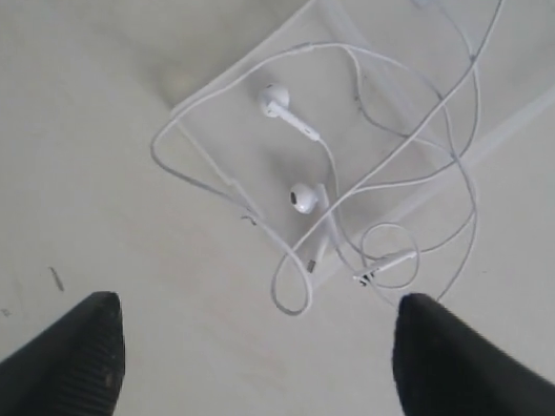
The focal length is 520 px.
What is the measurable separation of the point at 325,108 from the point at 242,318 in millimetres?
117

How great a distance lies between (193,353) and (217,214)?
7.4 cm

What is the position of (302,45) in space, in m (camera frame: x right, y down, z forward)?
(0.012, -0.081, 0.257)

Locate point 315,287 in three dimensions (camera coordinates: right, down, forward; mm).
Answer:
(20, 41, 274)

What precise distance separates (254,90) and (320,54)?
0.038 meters

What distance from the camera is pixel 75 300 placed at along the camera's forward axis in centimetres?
27.1

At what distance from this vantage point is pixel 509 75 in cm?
26.6

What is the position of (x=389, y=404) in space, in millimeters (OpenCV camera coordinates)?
(59, 104, 283)

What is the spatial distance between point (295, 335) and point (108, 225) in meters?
0.113

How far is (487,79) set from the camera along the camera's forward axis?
26.5cm

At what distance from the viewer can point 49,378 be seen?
8.2cm

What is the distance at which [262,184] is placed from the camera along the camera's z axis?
266mm

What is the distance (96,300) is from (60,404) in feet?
0.087

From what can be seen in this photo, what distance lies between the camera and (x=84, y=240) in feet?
0.876

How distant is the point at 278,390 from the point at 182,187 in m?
0.118

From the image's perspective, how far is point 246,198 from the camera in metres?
0.267

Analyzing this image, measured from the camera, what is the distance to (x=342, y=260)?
0.887 ft

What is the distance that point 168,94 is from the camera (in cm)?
26.0
